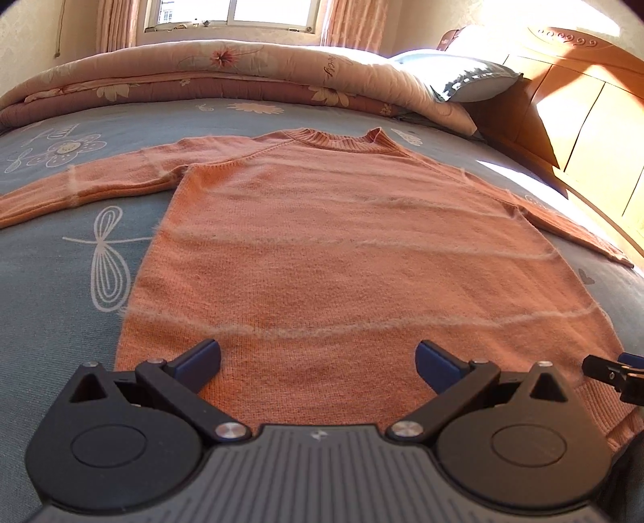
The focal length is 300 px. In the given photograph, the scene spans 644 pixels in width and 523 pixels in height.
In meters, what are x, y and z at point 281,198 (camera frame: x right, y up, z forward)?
(-0.038, 0.075, 0.299)

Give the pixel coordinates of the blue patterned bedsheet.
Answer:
(52,282)

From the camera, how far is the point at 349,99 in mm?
880

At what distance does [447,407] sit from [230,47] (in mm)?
999

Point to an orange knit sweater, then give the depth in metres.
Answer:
[342, 250], 0.240 metres

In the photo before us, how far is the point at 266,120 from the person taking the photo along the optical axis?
573 millimetres

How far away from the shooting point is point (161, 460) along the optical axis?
0.046m

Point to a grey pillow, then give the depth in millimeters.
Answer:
[475, 81], 798 millimeters

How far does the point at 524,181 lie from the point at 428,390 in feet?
2.546

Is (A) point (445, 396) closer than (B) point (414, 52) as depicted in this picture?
Yes

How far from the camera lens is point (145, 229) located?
227 mm

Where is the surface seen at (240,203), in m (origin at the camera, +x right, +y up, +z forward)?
(-0.077, 0.067, 0.281)

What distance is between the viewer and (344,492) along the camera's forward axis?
0.043 meters

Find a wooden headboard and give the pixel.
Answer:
(584, 133)

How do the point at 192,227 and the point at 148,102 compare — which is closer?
the point at 192,227

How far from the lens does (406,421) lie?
0.064 metres

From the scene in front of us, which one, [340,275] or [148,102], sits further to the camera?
[148,102]

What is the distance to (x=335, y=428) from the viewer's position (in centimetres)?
6.2

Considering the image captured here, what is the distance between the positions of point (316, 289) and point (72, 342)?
16.7cm

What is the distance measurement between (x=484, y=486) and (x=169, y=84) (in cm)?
105.2

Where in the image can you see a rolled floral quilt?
(226,73)

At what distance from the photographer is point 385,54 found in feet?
6.507
